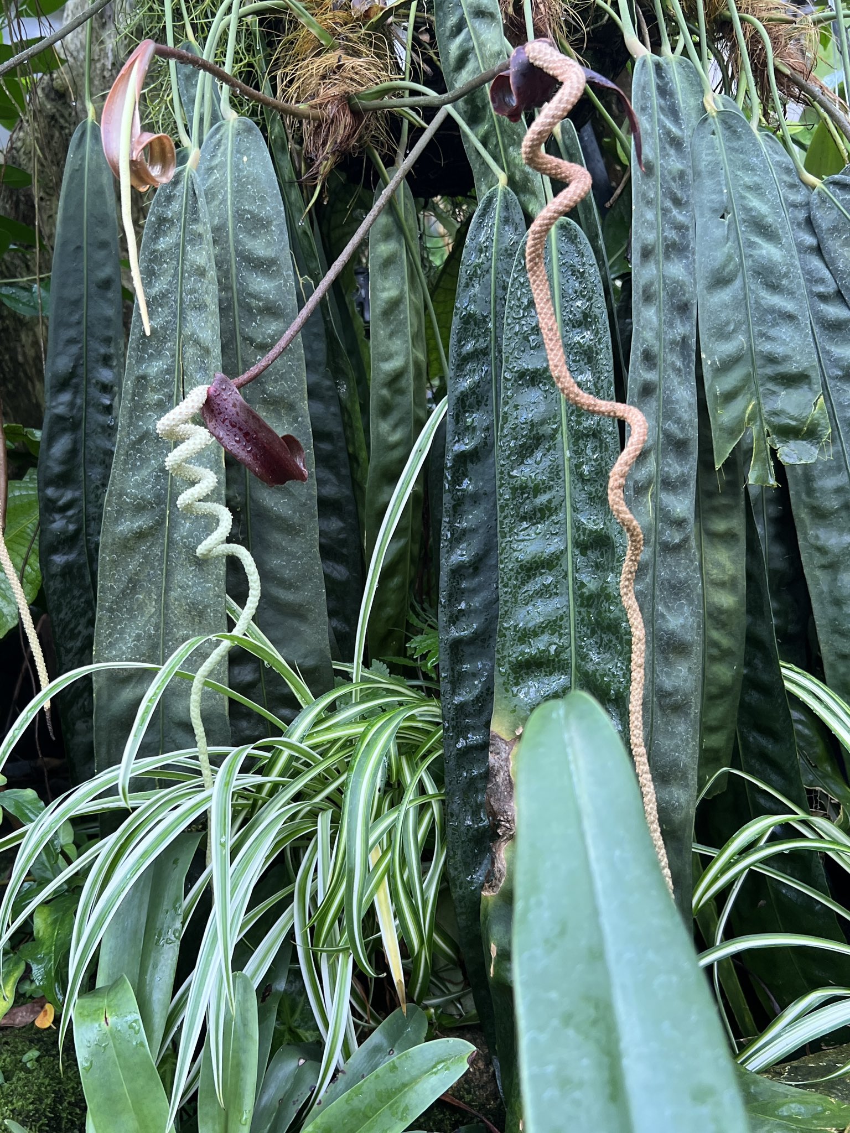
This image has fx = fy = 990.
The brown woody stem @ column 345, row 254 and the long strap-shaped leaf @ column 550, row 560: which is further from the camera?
The brown woody stem.
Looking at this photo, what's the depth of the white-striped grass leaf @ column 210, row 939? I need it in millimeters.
645 mm.
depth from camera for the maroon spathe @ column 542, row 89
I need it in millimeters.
564 mm.
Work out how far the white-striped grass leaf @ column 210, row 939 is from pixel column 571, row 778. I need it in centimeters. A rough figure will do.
38 cm.
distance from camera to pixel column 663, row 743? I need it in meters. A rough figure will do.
0.66 m.
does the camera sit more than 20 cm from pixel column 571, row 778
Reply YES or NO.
YES.
